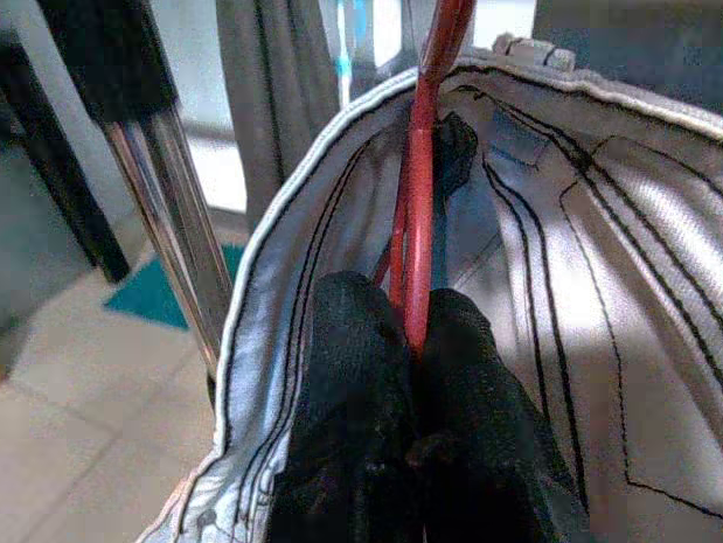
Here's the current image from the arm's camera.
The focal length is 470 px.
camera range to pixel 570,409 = 111 mm
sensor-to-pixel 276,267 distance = 97 mm
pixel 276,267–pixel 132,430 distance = 1074 mm
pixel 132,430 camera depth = 1003 mm
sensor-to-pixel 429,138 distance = 79 mm
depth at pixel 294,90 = 905 mm
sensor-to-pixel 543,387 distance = 115 mm
